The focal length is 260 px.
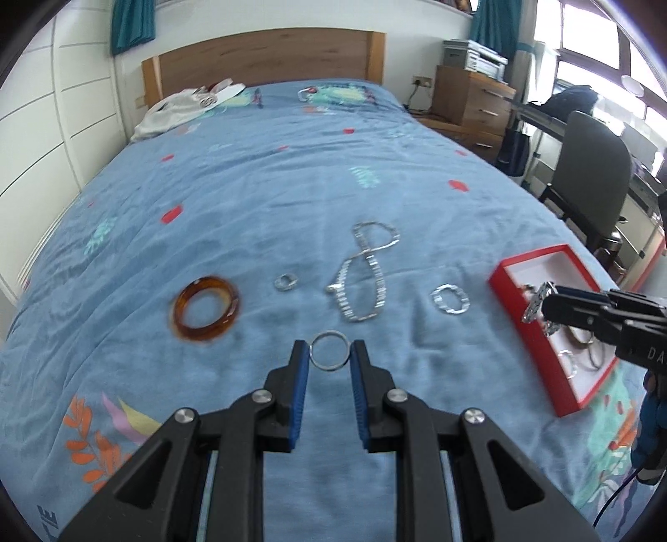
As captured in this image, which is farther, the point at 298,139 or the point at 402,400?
the point at 298,139

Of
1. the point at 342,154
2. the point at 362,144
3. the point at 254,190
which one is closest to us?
the point at 254,190

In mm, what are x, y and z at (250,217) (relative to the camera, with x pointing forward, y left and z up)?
(339, 112, 89)

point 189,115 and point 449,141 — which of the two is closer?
point 449,141

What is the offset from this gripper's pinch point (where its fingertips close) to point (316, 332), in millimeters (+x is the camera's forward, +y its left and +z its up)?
(101, 12, -13)

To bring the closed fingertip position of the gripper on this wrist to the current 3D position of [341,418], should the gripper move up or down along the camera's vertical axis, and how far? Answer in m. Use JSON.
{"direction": "down", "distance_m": 0.076}

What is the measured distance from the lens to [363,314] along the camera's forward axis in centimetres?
24.4

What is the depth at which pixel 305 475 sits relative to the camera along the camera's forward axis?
0.154m

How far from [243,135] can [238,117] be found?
31.7cm

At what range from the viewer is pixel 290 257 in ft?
0.950

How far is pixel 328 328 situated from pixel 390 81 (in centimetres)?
187.7

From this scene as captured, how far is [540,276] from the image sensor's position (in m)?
0.289

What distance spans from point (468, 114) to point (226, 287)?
1817 mm

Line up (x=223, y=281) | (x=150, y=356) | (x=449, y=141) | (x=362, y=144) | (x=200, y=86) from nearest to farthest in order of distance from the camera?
1. (x=150, y=356)
2. (x=223, y=281)
3. (x=362, y=144)
4. (x=449, y=141)
5. (x=200, y=86)

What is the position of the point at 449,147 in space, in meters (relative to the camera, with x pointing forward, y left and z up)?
(0.675, -0.382, 0.427)

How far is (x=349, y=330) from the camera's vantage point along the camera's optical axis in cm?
23.3

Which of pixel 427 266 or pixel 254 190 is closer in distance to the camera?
pixel 427 266

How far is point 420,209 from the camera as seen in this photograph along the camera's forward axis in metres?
0.379

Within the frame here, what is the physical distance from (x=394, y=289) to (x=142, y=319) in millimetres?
280

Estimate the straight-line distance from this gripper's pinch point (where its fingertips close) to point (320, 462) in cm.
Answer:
11.1

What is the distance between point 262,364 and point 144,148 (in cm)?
102.9

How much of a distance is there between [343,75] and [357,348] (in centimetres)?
176.1

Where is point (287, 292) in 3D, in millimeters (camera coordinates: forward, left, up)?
(260, 43, -12)

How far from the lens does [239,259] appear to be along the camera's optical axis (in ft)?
0.941

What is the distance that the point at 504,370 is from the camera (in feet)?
0.648

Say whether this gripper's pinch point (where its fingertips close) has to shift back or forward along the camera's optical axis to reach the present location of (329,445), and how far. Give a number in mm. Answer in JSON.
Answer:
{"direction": "forward", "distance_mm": 40}

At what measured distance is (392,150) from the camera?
572 mm
